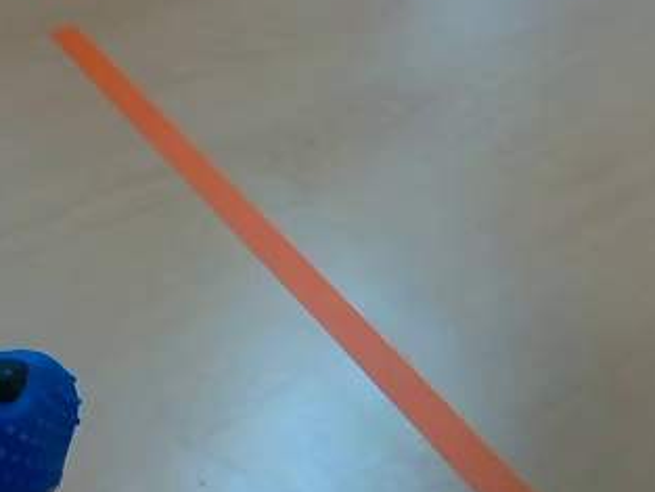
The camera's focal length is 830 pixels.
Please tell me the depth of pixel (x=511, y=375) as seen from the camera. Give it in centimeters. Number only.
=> 36.6
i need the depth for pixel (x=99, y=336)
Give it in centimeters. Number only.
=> 37.4
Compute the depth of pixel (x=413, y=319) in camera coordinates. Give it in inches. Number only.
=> 15.2
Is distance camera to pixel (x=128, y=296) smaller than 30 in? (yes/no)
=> yes
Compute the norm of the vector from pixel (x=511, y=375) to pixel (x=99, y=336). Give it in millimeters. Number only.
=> 188
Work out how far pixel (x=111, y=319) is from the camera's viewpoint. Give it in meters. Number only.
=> 0.380
